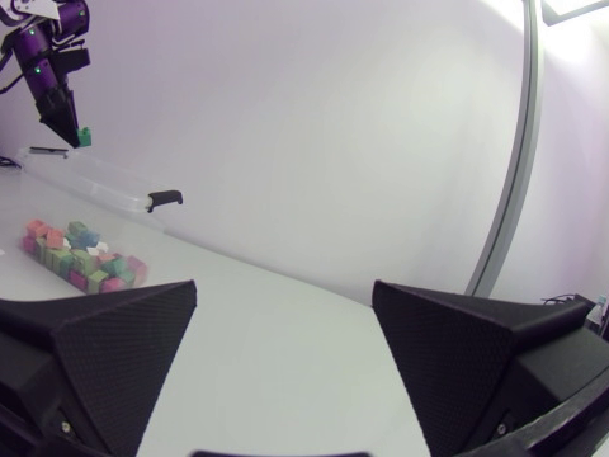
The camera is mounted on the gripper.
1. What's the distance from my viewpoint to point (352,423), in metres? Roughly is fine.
0.31 metres.
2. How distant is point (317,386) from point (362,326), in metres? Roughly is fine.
0.28 metres.
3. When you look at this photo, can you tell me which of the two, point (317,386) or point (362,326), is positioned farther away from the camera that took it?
Point (362,326).
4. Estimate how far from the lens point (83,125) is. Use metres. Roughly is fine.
0.67 metres.
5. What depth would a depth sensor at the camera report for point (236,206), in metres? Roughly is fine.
0.77 metres.
